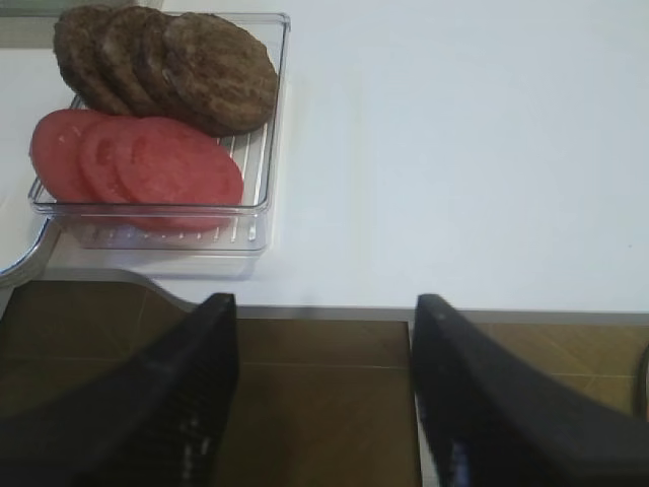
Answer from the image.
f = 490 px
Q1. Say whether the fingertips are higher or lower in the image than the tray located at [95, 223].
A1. lower

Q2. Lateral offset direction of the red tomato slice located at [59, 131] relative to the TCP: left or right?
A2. left

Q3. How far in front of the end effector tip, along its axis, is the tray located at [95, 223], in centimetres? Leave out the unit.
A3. 17.0

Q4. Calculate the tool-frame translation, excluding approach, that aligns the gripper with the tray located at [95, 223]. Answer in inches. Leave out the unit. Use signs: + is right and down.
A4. -5.3, 1.5

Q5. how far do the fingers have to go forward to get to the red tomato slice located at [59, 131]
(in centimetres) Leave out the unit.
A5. 18.4

